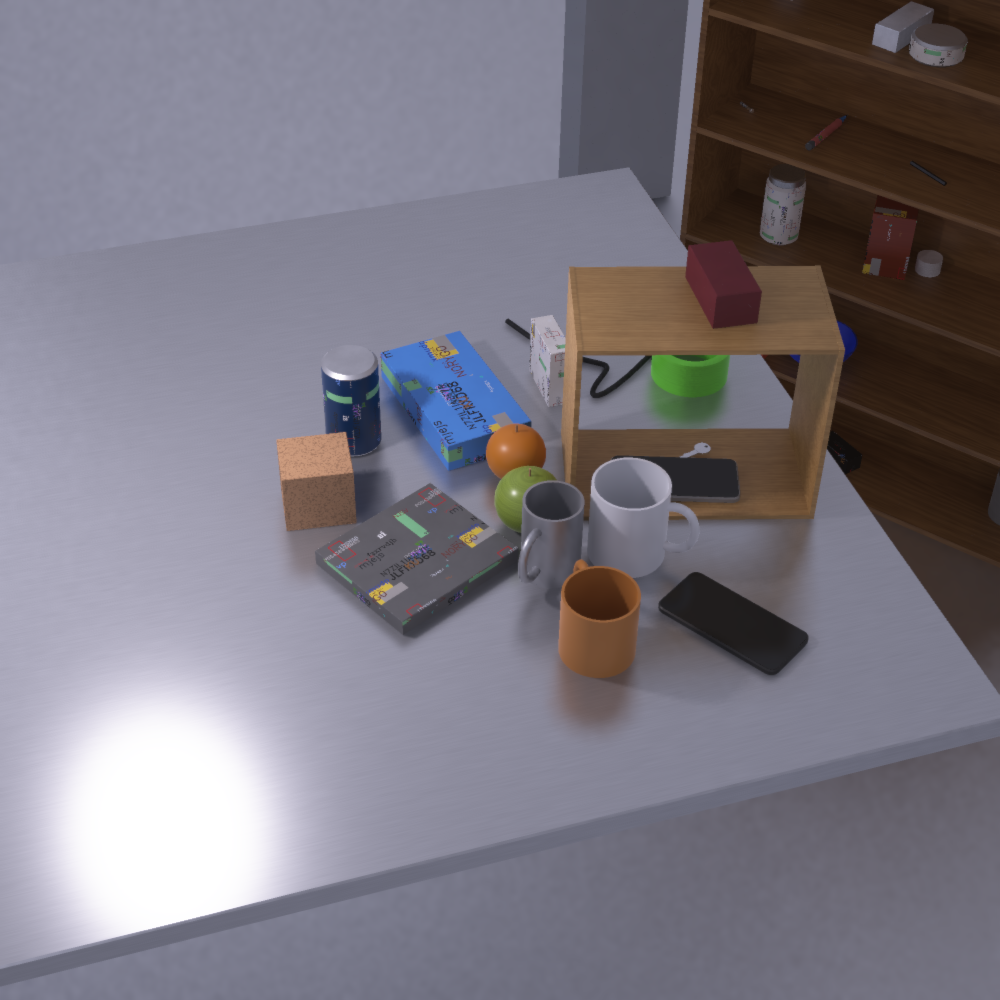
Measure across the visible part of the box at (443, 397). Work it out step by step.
Actual size ≈ 11.7 cm
Edges: (413, 420), (487, 367)
Apparent size = √((487 - 413)² + (420 - 367)²) = 91 px
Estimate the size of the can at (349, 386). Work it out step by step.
Actual size ≈ 13.3 cm
Edges: (348, 345), (353, 456)
Apparent size = √((353 - 348)² + (456 - 345)²) = 111 px
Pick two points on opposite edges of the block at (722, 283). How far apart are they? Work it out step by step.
Actual size ≈ 6.2 cm
Edges: (697, 297), (749, 270)
Apparent size = √((749 - 697)² + (297 - 270)²) = 59 px
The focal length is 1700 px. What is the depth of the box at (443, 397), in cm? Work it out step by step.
Distance = focal length × actual size / apparent size = 1700 × 11.7 / 91 = 218.6 cm
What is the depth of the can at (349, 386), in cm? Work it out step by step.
Distance = focal length × actual size / apparent size = 1700 × 13.3 / 111 = 203.7 cm
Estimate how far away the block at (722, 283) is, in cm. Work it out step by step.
Distance = focal length × actual size / apparent size = 1700 × 6.2 / 59 = 178.6 cm
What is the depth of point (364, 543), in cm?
187.6
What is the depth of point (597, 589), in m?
1.784
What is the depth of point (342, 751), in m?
1.683
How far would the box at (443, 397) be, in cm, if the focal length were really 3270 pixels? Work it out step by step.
Distance = focal length × actual size / apparent size = 3270 × 11.7 / 91 = 420.4 cm
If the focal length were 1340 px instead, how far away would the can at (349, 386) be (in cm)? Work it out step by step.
Distance = focal length × actual size / apparent size = 1340 × 13.3 / 111 = 160.6 cm
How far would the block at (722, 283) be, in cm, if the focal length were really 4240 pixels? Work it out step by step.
Distance = focal length × actual size / apparent size = 4240 × 6.2 / 59 = 445.6 cm
